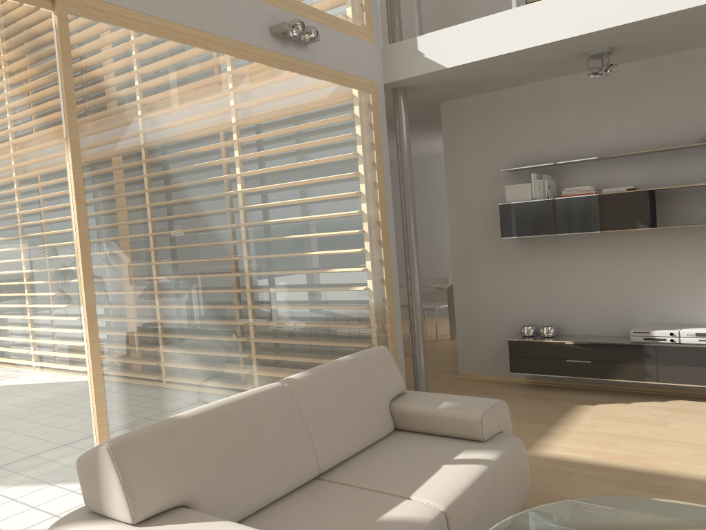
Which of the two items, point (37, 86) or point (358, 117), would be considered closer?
point (37, 86)

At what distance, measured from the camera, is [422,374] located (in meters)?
5.28

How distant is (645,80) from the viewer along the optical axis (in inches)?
193

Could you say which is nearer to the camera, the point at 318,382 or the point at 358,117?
the point at 318,382

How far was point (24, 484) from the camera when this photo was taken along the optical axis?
2.61 metres

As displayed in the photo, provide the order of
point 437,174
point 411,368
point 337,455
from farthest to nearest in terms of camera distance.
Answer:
1. point 437,174
2. point 411,368
3. point 337,455

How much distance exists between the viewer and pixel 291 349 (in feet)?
13.1

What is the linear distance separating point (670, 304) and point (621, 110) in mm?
1624

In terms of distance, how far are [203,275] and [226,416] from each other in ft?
3.84

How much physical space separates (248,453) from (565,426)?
2.79 metres

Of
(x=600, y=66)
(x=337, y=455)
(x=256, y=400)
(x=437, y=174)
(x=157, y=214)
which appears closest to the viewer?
(x=256, y=400)

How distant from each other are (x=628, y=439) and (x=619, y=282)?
5.06ft

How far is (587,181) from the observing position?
5212mm

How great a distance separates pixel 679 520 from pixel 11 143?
9.92 ft

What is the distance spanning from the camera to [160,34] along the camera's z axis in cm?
323

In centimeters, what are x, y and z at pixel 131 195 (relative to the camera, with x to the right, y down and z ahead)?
(-111, -35, 306)

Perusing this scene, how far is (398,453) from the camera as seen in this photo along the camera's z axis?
290 cm

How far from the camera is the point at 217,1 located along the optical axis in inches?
140

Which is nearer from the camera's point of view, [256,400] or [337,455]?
[256,400]

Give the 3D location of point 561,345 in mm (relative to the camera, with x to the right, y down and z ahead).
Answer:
(1758, 677, 5154)

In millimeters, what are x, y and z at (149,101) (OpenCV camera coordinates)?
(-1053, -847, 3161)

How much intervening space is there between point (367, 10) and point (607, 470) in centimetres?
374

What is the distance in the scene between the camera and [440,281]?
8.53m
